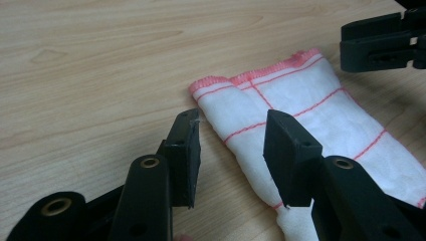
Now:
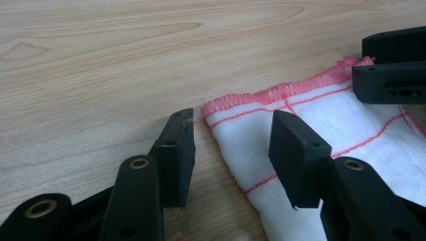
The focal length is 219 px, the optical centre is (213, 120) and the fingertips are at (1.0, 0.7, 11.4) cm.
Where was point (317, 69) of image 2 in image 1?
[274, 61]
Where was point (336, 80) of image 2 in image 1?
[288, 66]
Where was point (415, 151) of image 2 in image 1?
[351, 110]
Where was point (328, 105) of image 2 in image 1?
[282, 83]
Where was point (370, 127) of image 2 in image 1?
[316, 96]
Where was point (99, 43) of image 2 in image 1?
[105, 48]
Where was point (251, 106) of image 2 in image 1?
[226, 84]
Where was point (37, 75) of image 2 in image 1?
[61, 72]
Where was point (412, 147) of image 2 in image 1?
[349, 108]
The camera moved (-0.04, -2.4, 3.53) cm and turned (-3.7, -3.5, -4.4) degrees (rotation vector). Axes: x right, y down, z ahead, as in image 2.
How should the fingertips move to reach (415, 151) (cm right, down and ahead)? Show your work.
Same point in image 1: (351, 110)
Lens distortion: small
With the camera's turn undone = (351, 110) rotated by (3.7, 3.5, 4.4) degrees = (372, 107)
Disparity in y = 107 - 151 = -44 px
Pixels from centre = 107 - 120 = -13 px
Depth = (focal length × move down - pixels from centre × move ahead) / disparity = (219 × (-2.4) - (-13) × 3.53) / (-44) = (-525.6 - (-45.89)) / (-44) = -479.71 / (-44) = 10.9 cm
Right of the camera ≈ 10.2 cm
Down from the camera ≈ 1.5 cm
From the fingertips = (right, down, depth) - fingertips = (10.2, 1.5, 10.9) - (1.0, 0.7, 11.4) = (9.2, 0.8, -0.5) cm
Between the fingers? no
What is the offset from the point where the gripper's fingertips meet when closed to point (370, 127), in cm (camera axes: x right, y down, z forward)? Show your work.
Same point in image 1: (316, 96)
Lens distortion: small
With the camera's turn undone = (316, 96) rotated by (3.7, 3.5, 4.4) degrees = (336, 89)
Disparity in y = 89 - 127 = -38 px
Pixels from centre = 89 - 120 = -31 px
Depth = (focal length × move down - pixels from centre × move ahead) / disparity = (219 × (-2.4) - (-31) × 3.53) / (-38) = (-525.6 - (-109.43)) / (-38) = -416.17 / (-38) = 11.0 cm
Right of the camera = (x - centre x) × depth / focal length = (370 - 213) × 11.0 / 219 = 7.9 cm
Down from the camera = (y - centre y) × depth / focal length = (127 - 120) × 11.0 / 219 = 0.4 cm
From the fingertips = (right, down, depth) - fingertips = (7.9, 0.4, 11.0) - (1.0, 0.7, 11.4) = (6.9, -0.3, -0.4) cm
Between the fingers? no
